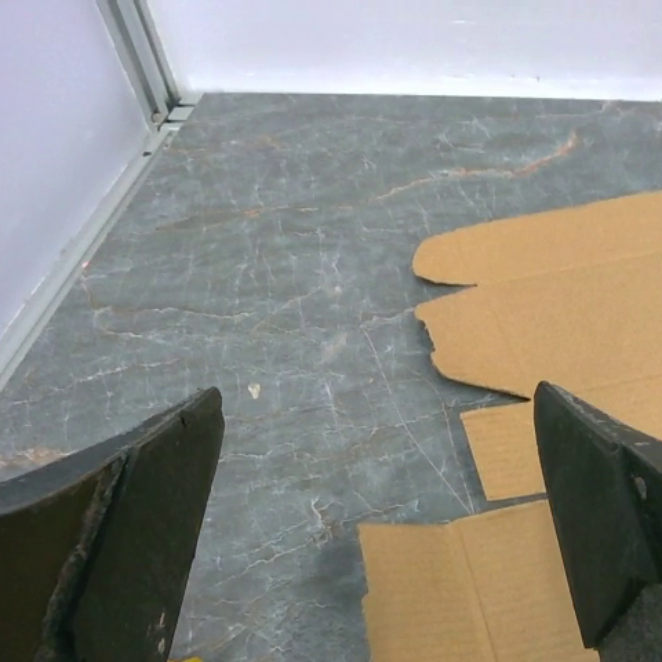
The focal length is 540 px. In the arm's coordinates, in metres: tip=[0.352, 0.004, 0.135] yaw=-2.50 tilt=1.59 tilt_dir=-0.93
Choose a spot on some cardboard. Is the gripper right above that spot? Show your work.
Cardboard: at (469, 589)
Going straight down, the gripper lands at: (393, 539)
Error right in the picture ≈ 0.031 m
Error up in the picture ≈ -0.016 m
Picture right, in the arm's axes = (cos(yaw), sin(yaw)) = (cos(-2.50), sin(-2.50)) = (-0.801, -0.598)
Picture up, in the arm's axes = (-sin(yaw), cos(yaw)) = (0.598, -0.801)
Move = error right × picture right + error up × picture up = 0.031 × (-0.801, -0.598) + (-0.016) × (0.598, -0.801) = (-0.034, -0.006) m
Goal = tip + move = (0.352, 0.004) + (-0.034, -0.006) = (0.318, -0.002) m
Length of the move = √((-0.034)² + (-0.006)²) = 0.035 m
Lined up (within 0.02 m)? 0.035 ≥ 0.02, so no
